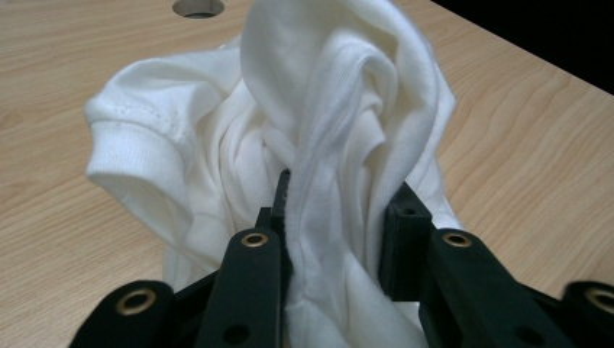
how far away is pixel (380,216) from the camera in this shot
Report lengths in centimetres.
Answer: 8.1 cm
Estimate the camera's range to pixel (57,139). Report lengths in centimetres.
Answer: 18.8 cm
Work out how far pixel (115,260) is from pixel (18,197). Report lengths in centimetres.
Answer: 6.7 cm
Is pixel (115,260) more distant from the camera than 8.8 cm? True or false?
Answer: true
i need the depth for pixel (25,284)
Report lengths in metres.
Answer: 0.136 m
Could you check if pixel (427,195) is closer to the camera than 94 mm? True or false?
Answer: false
